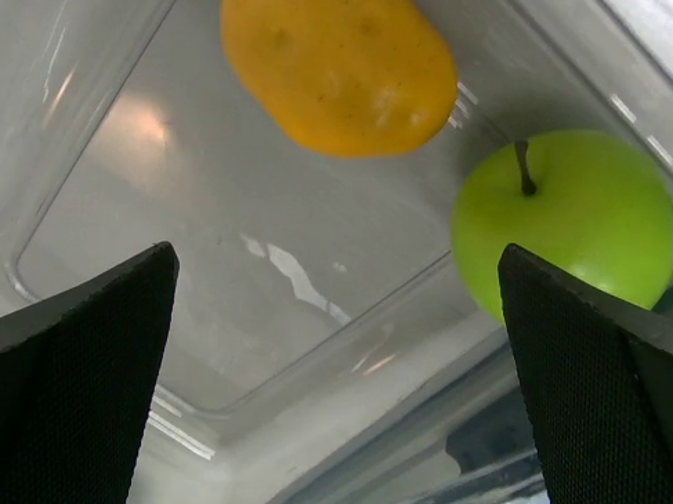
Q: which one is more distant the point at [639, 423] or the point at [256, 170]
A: Of the two, the point at [639, 423] and the point at [256, 170], the farther is the point at [256, 170].
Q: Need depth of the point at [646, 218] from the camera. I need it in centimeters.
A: From where the picture was taken, the point at [646, 218] is about 18.0 cm away.
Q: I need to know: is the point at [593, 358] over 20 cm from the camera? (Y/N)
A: N
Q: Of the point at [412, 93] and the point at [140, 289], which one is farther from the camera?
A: Out of the point at [140, 289] and the point at [412, 93], the one further from the camera is the point at [412, 93].
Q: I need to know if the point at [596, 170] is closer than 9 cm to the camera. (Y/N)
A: N
